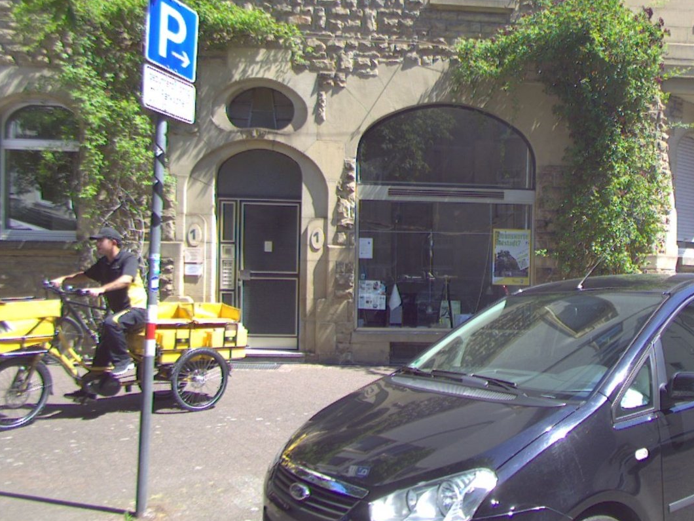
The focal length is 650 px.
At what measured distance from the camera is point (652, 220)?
908cm

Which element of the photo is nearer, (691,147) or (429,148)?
(691,147)

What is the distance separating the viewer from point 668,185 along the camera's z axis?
9.20m

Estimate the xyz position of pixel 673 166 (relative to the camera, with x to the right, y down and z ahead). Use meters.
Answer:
(5.21, -1.47, 9.81)

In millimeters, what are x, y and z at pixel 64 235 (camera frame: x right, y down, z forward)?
(-4163, -349, 10590)

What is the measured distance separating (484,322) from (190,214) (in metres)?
6.94

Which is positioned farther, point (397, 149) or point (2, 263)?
point (397, 149)

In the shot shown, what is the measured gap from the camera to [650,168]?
31.5 feet

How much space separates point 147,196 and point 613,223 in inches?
269

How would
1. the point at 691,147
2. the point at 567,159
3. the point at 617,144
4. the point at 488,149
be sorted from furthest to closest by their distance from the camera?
the point at 488,149 → the point at 691,147 → the point at 567,159 → the point at 617,144

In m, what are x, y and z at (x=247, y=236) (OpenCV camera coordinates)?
(-1.46, -0.34, 10.32)

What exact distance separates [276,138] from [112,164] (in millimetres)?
2359

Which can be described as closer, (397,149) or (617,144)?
(617,144)

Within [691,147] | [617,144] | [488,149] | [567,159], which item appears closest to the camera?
[617,144]

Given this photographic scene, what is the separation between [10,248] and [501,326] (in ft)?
28.5

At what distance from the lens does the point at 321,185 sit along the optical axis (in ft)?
32.9

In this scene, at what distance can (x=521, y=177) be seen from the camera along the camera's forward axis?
460 inches

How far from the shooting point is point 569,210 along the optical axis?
927 cm

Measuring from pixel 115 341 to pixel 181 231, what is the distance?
4.02 metres

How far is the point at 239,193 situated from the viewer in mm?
10320

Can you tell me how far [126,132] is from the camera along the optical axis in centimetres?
978

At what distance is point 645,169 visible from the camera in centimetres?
905

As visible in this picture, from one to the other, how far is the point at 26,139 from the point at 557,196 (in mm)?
7954
